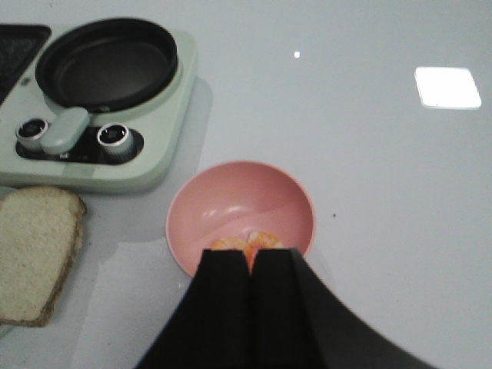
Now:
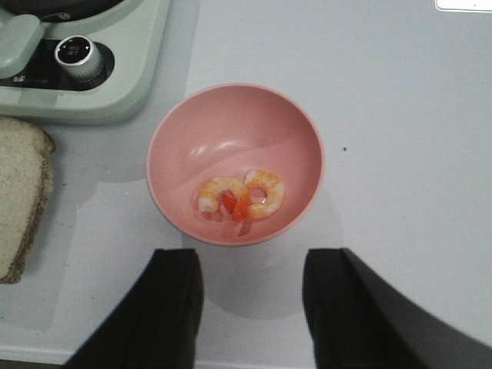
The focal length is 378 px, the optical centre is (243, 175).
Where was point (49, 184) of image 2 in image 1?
[79, 241]
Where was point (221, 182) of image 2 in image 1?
[228, 241]
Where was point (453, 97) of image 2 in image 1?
[425, 174]
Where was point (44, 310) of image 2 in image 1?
[64, 356]
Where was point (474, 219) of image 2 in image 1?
[450, 279]
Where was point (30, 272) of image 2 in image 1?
[54, 320]
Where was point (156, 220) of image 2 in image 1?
[168, 275]
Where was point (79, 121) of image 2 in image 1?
[110, 189]
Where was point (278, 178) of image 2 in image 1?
[277, 238]
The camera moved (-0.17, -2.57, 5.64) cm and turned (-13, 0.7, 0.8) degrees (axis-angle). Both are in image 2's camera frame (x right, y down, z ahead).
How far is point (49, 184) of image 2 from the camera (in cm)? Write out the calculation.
Same point in image 1: (79, 241)
Lens distortion: small
Without the rotation = (79, 241) rotated by (13, -0.7, -0.8) degrees = (76, 157)
Shift in x = 76 − 49 = 27 px
Pixels from centre = 76 − 243 = -167 px
Depth = (focal length × move right − pixels from centre × move ahead) ÷ shift = (378 × (-0.17) − (-167) × 5.64) ÷ 27 = (-64.26 − (-941.88)) ÷ 27 = 877.62 ÷ 27 = 32.5 cm
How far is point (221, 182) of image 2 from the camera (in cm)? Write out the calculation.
Same point in image 1: (228, 241)
Lens distortion: small
Without the rotation = (228, 241) rotated by (13, -0.7, -0.8) degrees = (224, 155)
Shift in y = 155 − 182 = -27 px
Pixels from centre = 155 − 175 = -20 px
Depth = (focal length × move down − pixels from centre × move ahead) ÷ shift = (378 × (-2.57) − (-20) × 5.64) ÷ (-27) = (-971.46 − (-112.8)) ÷ (-27) = -858.66 ÷ (-27) = 31.8 cm
